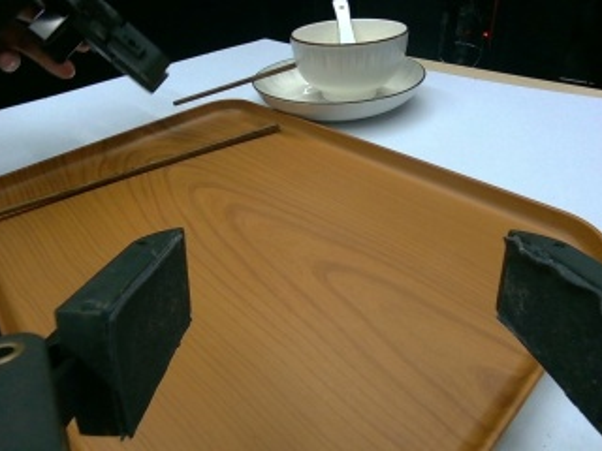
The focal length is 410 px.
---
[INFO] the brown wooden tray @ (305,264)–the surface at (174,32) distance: 88.8 cm.
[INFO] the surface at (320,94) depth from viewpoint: 42.8 cm.
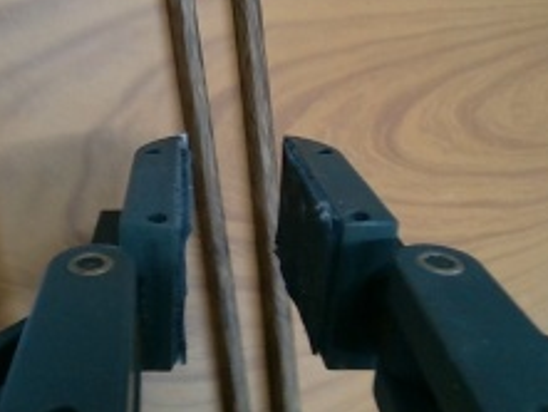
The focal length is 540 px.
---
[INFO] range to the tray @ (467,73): 21.1 cm.
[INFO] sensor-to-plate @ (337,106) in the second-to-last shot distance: 36.3 cm.
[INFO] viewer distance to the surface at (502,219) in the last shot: 21.1 cm.
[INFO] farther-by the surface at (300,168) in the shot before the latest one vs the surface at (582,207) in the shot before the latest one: 6.8 cm.
